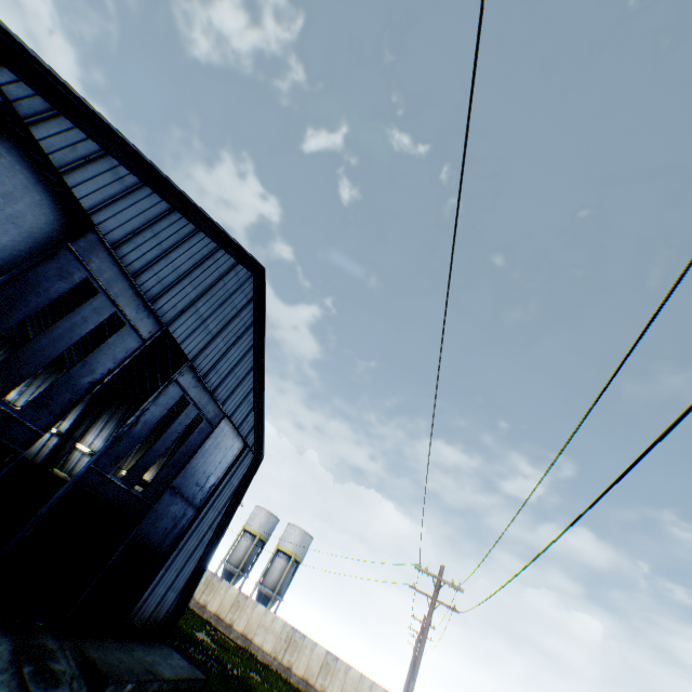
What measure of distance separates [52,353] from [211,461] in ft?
35.6

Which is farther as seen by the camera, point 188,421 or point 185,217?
point 188,421

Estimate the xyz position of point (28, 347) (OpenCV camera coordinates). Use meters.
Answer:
(-9.71, 0.05, 10.59)

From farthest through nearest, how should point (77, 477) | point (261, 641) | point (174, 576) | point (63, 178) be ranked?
point (261, 641)
point (174, 576)
point (77, 477)
point (63, 178)

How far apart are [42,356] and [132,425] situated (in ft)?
15.3

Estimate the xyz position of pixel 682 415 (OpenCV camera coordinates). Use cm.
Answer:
(230, 48, 237)

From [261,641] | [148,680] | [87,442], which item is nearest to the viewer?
[148,680]

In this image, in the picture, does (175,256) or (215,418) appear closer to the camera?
(175,256)

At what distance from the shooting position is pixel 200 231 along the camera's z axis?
15289 millimetres

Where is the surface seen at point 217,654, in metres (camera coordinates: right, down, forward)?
(-9.42, 22.70, 25.44)

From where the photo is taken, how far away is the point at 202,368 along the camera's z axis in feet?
57.2

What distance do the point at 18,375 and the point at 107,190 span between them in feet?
21.3

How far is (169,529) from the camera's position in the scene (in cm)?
1811

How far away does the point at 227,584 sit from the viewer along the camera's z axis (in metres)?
38.2

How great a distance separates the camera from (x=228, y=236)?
53.5ft

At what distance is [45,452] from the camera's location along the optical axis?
2845cm

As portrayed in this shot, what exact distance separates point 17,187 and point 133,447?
10.1 metres

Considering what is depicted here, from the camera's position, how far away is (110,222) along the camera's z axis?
11.9 metres

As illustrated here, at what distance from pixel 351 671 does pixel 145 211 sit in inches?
1615

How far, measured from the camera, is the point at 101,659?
13516 millimetres

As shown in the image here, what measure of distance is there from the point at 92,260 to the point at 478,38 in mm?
13100

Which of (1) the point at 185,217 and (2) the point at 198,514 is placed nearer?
(1) the point at 185,217

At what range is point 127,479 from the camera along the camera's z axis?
48.8 feet
